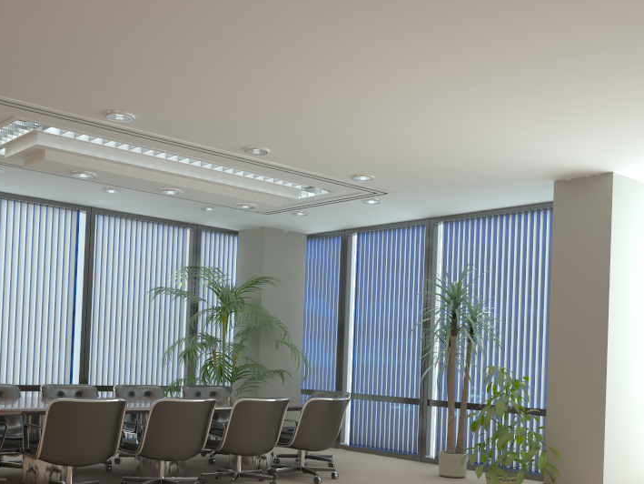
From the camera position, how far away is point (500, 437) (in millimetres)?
7520

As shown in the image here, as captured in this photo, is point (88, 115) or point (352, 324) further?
point (352, 324)

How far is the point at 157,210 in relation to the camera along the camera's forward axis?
10311 millimetres

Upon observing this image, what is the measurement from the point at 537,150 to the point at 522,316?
9.24ft

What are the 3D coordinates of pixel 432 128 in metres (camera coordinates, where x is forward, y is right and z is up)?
(6.38, 0.85, 0.86)

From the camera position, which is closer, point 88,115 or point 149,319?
point 88,115

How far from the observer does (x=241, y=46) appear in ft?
16.0

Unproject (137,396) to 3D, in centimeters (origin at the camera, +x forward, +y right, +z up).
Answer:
(887, -209, -173)

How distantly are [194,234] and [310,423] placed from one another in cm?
433

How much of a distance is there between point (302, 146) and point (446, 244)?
12.0 ft

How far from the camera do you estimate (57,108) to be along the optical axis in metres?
6.16

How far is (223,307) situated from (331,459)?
2604 millimetres

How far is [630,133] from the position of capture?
6.34m

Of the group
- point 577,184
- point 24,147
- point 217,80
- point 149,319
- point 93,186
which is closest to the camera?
point 217,80

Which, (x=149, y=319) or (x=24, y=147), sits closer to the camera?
(x=24, y=147)

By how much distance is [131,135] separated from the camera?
6788 millimetres

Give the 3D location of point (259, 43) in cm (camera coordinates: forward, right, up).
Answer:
(480, -37, 113)

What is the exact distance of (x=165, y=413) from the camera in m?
6.53

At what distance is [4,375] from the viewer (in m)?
9.33

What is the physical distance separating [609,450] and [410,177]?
10.5 ft

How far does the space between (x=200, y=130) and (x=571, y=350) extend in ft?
13.0

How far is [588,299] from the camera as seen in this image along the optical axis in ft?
24.7

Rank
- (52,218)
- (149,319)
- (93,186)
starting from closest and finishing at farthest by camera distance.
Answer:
(93,186), (52,218), (149,319)
